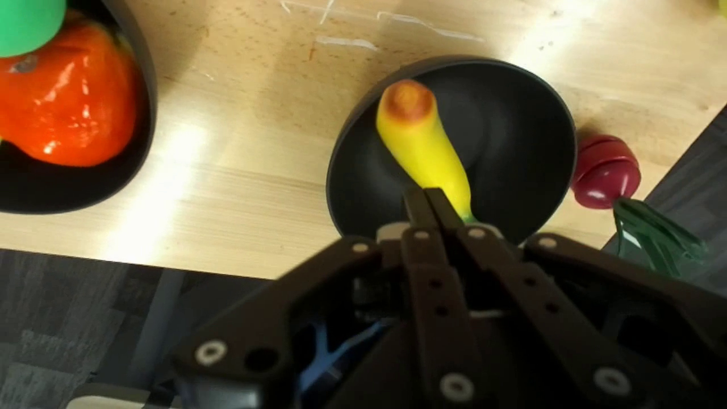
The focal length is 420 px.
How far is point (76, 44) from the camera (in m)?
0.208
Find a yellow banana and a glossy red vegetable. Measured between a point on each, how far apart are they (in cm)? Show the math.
Yellow banana: at (410, 126), depth ≈ 23.5 cm
Glossy red vegetable: at (606, 176), depth ≈ 31.2 cm
Gap across the image ≈ 15.7 cm
Depth gap = 31.2 - 23.5 = 7.7 cm
Straight-line distance = sqrt(gap across the image^2 + depth gap^2) = sqrt(15.7^2 + 7.7^2) = 17.5 cm
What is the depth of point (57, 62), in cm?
20.6
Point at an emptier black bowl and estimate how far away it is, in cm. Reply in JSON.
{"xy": [503, 111], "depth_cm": 30.4}
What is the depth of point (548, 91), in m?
0.249
